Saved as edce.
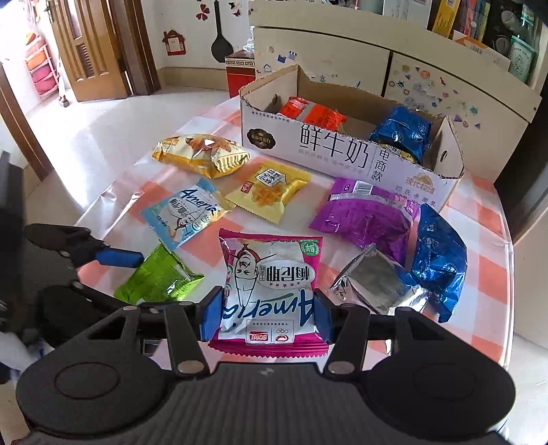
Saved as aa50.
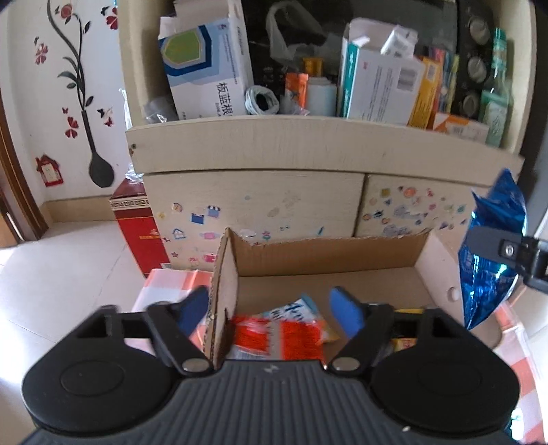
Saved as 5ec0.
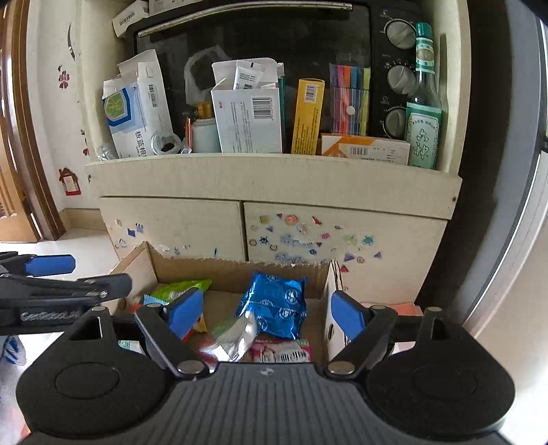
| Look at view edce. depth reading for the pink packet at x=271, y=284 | 13.6 cm. |
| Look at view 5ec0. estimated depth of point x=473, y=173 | 28.5 cm. |
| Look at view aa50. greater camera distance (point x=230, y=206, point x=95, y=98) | Point x=95, y=98. |
